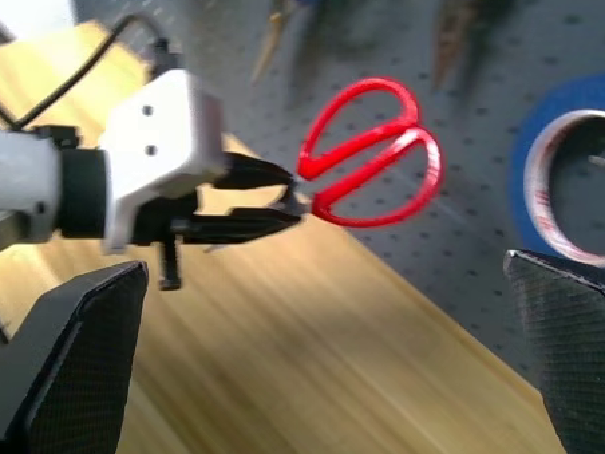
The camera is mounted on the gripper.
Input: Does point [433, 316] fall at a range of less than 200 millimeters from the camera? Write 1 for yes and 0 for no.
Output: 0
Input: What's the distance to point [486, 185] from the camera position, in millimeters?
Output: ~373 millimeters
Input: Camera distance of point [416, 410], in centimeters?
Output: ~40.3 centimeters
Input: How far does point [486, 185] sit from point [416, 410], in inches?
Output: ~6.9 inches
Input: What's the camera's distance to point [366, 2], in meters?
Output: ~0.376 meters
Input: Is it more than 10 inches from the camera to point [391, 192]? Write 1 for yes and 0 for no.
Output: 1
